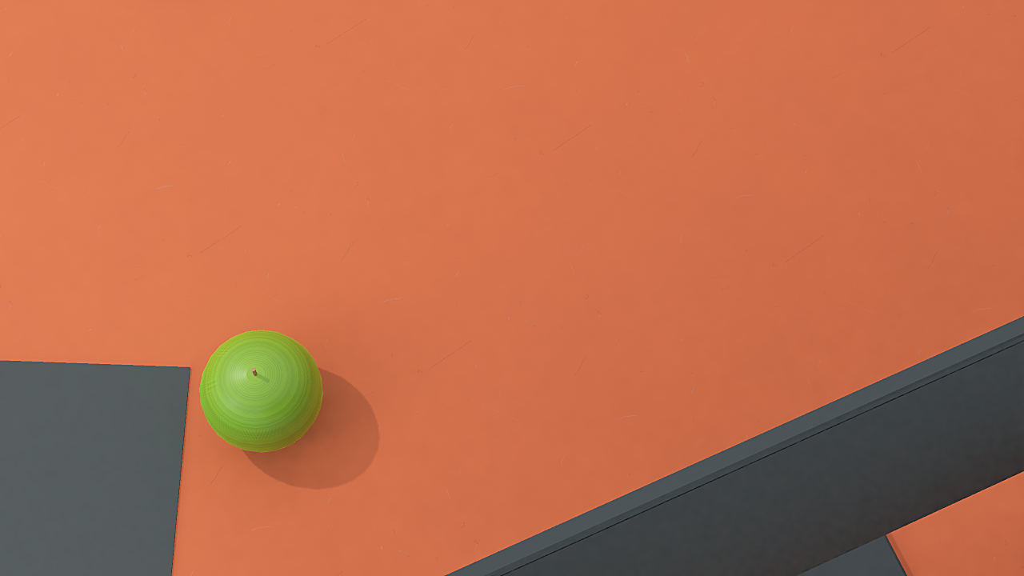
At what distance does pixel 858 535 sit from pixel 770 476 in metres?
0.286

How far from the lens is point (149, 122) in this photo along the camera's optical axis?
150.7 cm

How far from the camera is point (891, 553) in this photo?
4.578ft

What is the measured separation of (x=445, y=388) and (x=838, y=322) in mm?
262

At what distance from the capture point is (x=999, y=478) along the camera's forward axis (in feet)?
4.233

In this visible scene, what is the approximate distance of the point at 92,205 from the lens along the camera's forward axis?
4.876ft

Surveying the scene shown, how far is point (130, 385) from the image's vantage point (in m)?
1.442

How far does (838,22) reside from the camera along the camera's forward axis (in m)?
1.532

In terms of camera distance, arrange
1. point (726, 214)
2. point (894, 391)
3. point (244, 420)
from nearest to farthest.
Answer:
point (894, 391), point (244, 420), point (726, 214)

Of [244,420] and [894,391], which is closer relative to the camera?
[894,391]

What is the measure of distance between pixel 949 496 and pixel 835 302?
22.6 centimetres

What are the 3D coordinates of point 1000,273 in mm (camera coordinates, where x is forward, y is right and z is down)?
(1469, 324, -10)

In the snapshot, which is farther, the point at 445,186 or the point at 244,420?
the point at 445,186

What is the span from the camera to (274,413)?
4.497 feet

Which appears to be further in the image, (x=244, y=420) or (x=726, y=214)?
(x=726, y=214)

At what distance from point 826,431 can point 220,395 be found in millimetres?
528

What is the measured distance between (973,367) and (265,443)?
0.553 meters

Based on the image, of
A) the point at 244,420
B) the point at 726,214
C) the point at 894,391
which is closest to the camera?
the point at 894,391

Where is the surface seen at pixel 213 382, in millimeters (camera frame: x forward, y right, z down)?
(1379, -186, 59)

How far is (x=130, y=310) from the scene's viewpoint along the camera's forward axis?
1.461 m

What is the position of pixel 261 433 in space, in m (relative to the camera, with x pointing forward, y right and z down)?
(1.376, -0.156, 0.090)

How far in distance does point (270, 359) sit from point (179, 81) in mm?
246

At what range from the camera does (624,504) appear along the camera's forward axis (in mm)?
928
